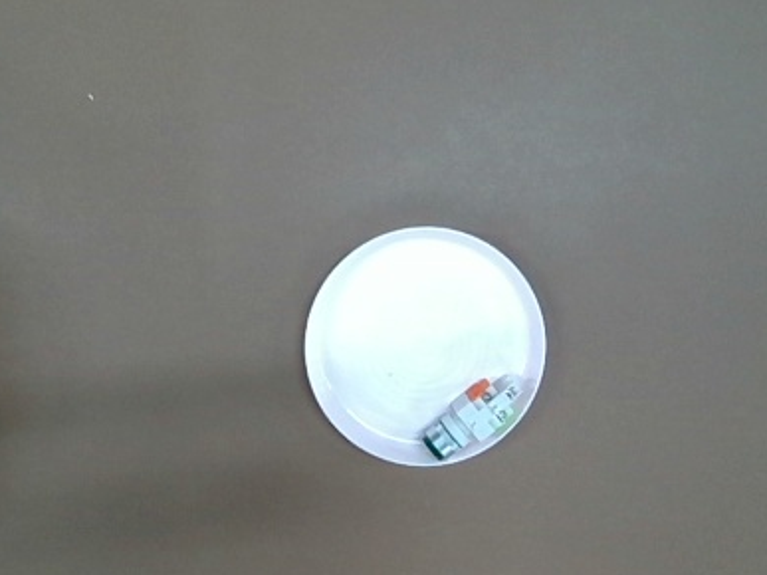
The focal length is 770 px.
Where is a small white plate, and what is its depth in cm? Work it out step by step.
Location: (427, 310)
Endpoints: (306, 346), (546, 346)
Apparent size = 546 - 306 = 240 px
True size ~ 18.4 cm
Depth = focal length * true size / apparent size = 770 * 18.4 / 240 = 59.0 cm
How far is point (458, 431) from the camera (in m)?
0.581
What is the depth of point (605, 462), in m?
0.611
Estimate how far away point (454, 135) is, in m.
0.584
